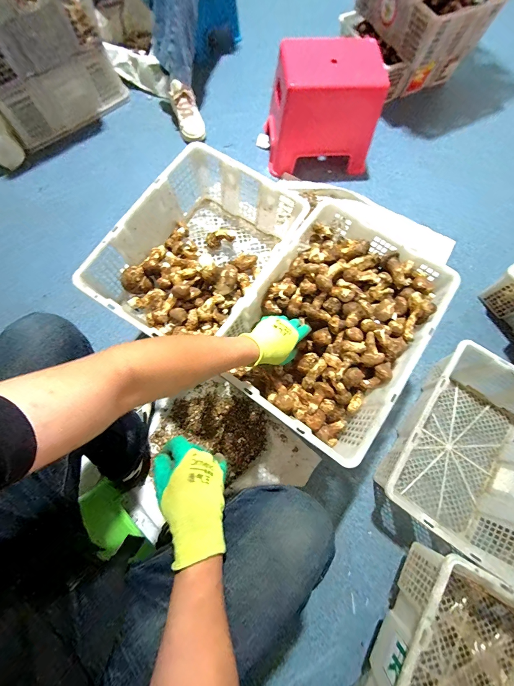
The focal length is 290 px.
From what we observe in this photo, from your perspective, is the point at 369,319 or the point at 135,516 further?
the point at 135,516

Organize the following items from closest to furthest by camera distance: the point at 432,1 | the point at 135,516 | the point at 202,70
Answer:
the point at 135,516 → the point at 432,1 → the point at 202,70

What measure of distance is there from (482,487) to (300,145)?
1.324m

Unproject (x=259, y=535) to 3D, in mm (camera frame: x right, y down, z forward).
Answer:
(4, 248, 378)

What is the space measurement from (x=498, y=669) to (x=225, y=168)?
1363 mm

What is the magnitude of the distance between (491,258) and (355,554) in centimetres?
117.3

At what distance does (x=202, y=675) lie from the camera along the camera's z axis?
0.290 metres

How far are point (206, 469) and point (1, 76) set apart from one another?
149.3 cm

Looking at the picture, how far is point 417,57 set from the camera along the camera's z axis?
1.184m

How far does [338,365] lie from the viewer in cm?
63.8

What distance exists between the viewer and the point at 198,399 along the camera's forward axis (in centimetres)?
89.9

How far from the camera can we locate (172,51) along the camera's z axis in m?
1.112

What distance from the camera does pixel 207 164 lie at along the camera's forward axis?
0.826m

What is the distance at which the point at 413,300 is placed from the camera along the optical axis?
0.636 m

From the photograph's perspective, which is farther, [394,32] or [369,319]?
[394,32]

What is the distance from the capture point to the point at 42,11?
945 millimetres

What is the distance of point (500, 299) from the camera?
101.2 centimetres

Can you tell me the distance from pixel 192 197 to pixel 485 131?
1.552 meters

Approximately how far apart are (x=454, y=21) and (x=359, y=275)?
4.107 ft

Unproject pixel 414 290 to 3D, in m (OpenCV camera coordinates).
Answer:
(0.347, -0.115, 0.646)

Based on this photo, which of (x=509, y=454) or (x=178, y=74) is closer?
(x=509, y=454)

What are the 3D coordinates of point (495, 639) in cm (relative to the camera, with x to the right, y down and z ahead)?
(56.4, 70.0, 69.3)

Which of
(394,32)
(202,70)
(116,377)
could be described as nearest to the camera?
(116,377)
